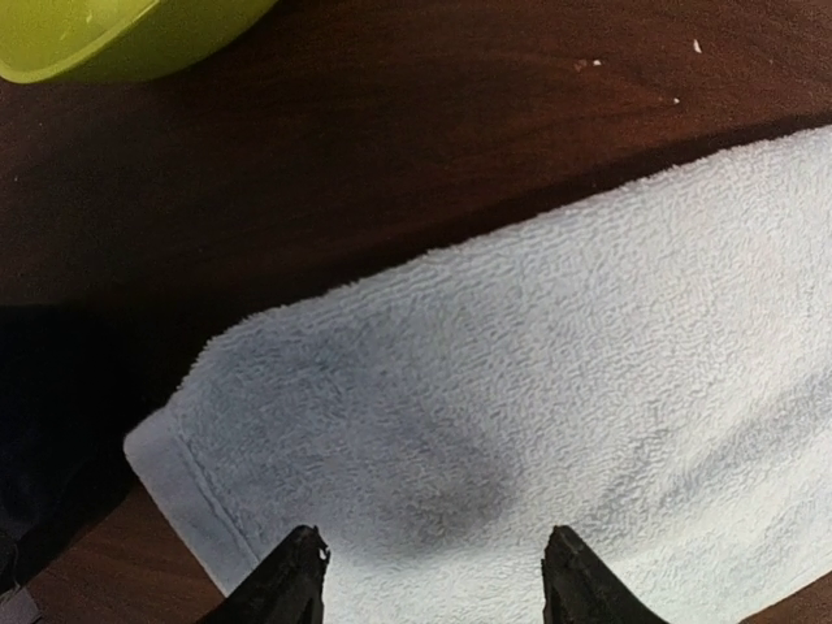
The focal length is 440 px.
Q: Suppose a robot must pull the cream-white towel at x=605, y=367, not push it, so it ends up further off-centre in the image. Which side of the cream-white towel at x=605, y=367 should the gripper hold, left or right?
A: right
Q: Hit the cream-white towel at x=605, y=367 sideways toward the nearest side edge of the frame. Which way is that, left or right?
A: right
